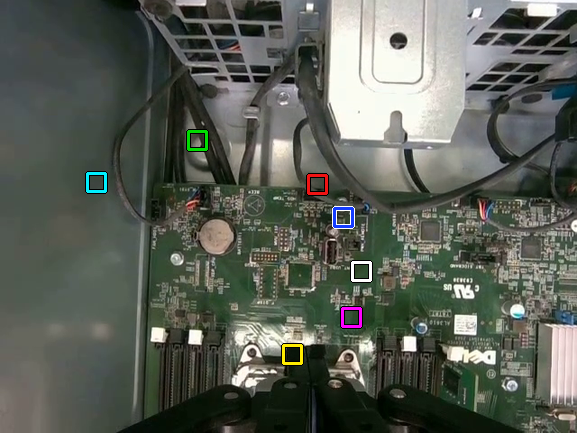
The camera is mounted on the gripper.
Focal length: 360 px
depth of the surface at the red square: 21.9 cm.
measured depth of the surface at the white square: 20.6 cm.
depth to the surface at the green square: 22.4 cm.
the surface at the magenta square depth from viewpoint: 20.6 cm.
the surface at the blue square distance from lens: 20.7 cm.
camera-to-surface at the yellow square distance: 14.5 cm.
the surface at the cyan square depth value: 15.8 cm.
